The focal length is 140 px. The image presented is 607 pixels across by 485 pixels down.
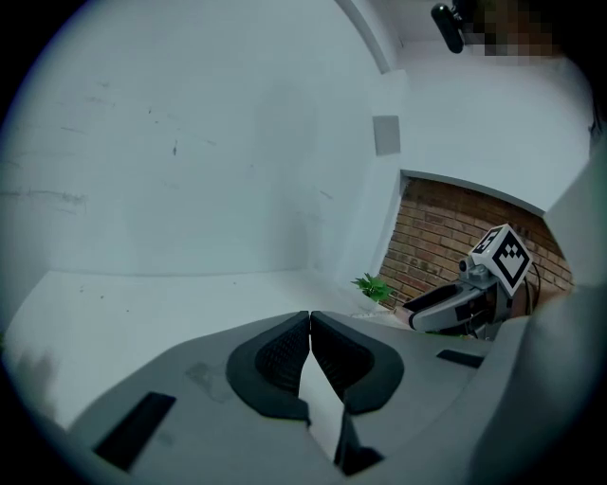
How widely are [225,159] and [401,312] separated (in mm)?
424

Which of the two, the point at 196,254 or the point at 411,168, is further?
the point at 411,168

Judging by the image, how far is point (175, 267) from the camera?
23.8cm

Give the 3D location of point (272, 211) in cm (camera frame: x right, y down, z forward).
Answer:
(-8.9, -8.6, 37.8)

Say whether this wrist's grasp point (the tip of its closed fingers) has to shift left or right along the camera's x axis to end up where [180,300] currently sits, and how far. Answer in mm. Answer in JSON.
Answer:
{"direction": "left", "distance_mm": 225}

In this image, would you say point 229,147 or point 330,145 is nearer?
point 229,147

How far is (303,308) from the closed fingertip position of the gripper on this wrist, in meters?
0.222

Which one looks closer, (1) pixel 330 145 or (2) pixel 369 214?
(1) pixel 330 145

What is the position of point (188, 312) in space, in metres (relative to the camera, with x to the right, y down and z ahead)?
(-0.190, 0.112, 0.180)

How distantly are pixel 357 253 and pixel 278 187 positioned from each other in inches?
23.28

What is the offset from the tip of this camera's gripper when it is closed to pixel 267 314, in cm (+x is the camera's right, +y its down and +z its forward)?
(-8.0, 8.4, 14.3)

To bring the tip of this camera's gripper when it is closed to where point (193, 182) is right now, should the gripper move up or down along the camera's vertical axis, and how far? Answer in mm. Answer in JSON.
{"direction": "up", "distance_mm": 170}

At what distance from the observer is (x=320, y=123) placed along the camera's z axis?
0.383m

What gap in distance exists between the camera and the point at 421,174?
0.632 meters

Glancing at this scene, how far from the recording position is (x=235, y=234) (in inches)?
12.67

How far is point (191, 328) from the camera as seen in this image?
157 mm

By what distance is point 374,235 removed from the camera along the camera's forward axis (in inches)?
28.80

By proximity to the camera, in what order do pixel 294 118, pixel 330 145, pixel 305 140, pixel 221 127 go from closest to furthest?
1. pixel 221 127
2. pixel 294 118
3. pixel 305 140
4. pixel 330 145

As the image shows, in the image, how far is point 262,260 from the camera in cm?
40.2

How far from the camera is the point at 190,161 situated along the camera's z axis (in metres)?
0.202

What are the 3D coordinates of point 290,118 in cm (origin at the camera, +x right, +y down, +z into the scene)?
(-4.0, -33.5, 31.2)

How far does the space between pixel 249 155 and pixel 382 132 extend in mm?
759

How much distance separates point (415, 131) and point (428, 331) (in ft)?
3.389

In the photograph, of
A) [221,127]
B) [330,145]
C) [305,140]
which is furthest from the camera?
[330,145]

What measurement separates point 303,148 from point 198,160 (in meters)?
0.283

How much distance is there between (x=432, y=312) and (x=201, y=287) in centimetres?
38.5

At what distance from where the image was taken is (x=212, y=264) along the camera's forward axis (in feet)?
0.984
